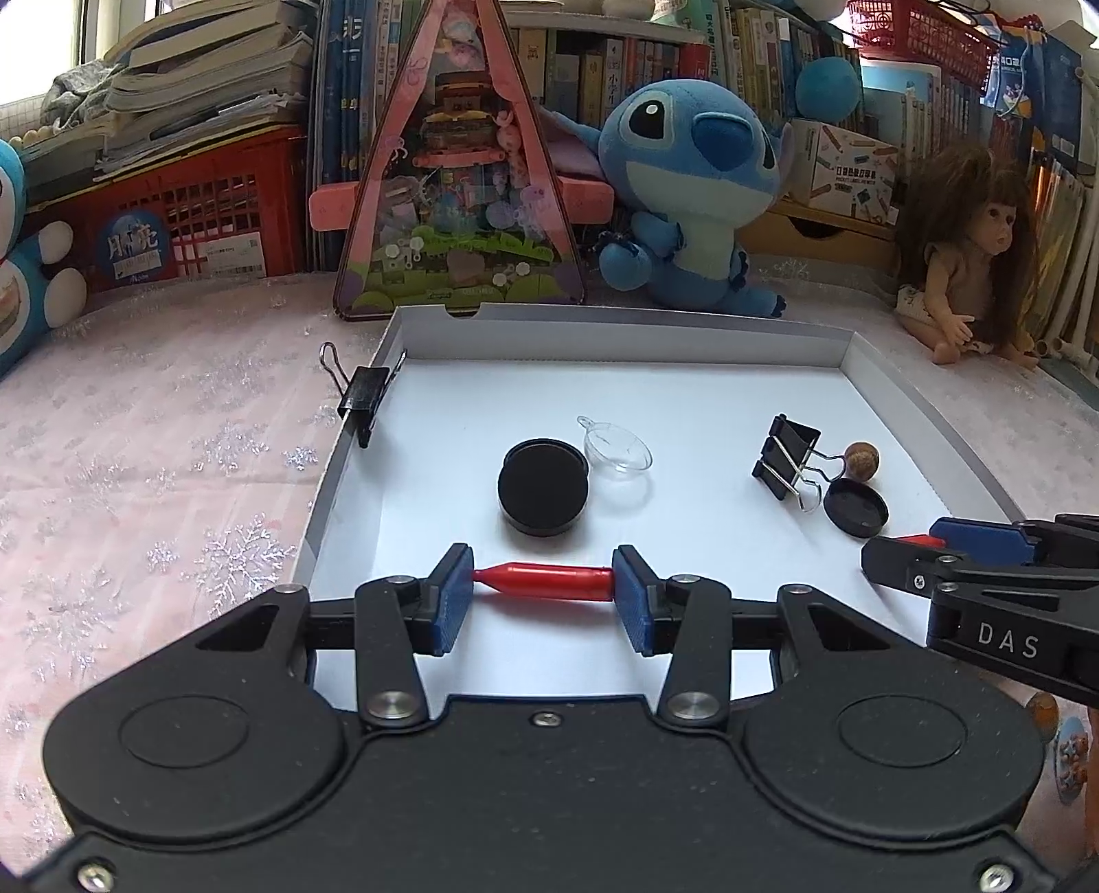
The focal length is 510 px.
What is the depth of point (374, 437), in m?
0.22
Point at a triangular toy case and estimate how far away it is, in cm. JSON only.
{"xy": [457, 179], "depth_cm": 32.2}
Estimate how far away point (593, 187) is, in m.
0.35
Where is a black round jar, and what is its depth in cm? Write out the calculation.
Location: (543, 488)
Edge pixels: (542, 438), (542, 537)
Size in the image = 537 - 438 = 99 px
Real size ≈ 3.7 cm
Depth = focal length * real size / size in the image = 510 * 3.7 / 99 = 19.1 cm
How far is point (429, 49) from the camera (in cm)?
25.0
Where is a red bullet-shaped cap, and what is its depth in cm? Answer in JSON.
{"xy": [547, 581], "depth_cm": 15.9}
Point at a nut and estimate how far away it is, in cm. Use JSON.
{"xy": [860, 459], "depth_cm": 22.2}
